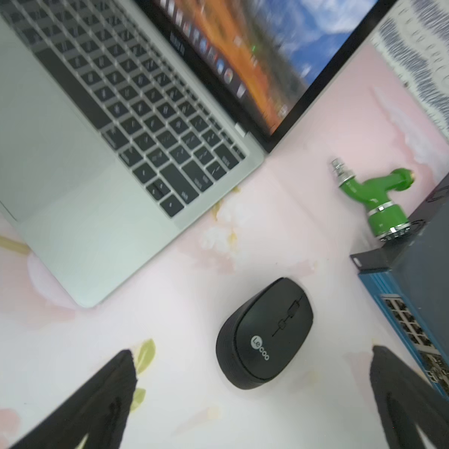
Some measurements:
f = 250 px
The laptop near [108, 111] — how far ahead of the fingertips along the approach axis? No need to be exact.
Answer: 0.19 m
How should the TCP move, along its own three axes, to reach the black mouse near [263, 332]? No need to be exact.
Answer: right by 0.01 m, down by 0.09 m, forward by 0.09 m
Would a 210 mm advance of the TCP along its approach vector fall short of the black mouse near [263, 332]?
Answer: no
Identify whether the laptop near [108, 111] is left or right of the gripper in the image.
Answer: left
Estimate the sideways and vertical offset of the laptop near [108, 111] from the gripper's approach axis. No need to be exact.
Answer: left by 0.14 m, up by 0.07 m
